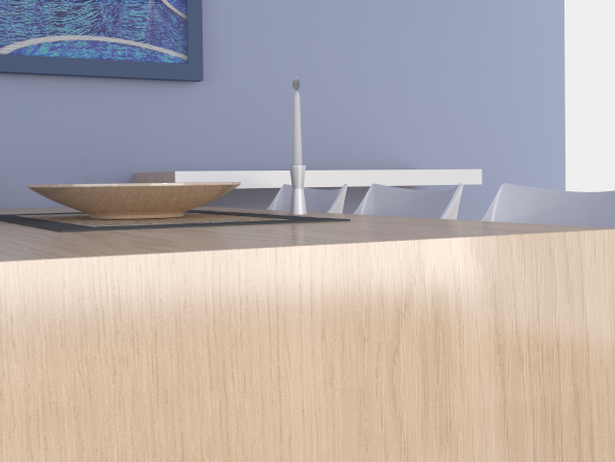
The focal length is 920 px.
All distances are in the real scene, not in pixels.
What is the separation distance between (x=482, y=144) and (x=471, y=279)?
3000mm

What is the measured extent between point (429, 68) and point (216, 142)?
109 cm

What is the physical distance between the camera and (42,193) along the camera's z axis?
209 centimetres

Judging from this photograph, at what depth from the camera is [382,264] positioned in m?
1.28

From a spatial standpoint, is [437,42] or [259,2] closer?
[259,2]

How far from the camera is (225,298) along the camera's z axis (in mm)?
1174

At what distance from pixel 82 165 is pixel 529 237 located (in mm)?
2347

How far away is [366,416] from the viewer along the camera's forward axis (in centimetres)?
128

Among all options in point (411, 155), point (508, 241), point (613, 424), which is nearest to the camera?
point (508, 241)

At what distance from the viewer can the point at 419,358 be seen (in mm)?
1315

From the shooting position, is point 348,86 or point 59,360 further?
point 348,86

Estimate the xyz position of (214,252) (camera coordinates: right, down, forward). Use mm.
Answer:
(-117, 27, 1165)

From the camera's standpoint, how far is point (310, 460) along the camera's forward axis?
1.24 m

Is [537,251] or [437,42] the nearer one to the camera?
[537,251]

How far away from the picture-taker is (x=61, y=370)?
108 cm

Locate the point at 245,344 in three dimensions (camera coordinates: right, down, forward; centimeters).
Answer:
(-8, 15, 119)

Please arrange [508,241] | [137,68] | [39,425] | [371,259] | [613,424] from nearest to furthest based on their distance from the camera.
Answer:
1. [39,425]
2. [371,259]
3. [508,241]
4. [613,424]
5. [137,68]

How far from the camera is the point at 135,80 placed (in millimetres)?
3494

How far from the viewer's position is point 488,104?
427cm

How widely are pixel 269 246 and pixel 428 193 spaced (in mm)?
1349

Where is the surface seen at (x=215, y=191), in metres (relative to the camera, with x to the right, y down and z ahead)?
(-0.21, -0.09, 2.11)

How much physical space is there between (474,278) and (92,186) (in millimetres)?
948

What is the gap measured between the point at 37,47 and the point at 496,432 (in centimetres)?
244
